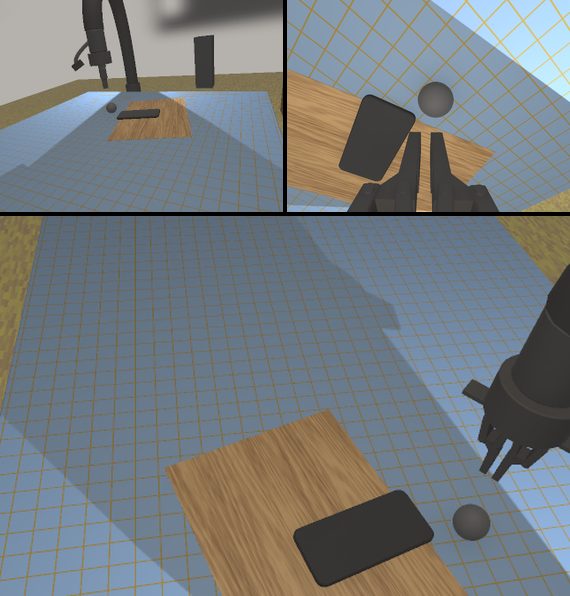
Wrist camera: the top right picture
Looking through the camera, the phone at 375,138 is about 9.5 inches away.
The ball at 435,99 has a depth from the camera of 6.9 inches.
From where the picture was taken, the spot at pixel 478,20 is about 6.8 inches away.
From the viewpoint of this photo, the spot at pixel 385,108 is 8.5 inches away.
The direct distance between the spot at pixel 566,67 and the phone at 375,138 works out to 10.5 inches.
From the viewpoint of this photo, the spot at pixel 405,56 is 7.6 inches away.
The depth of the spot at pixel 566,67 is 7.7 inches.
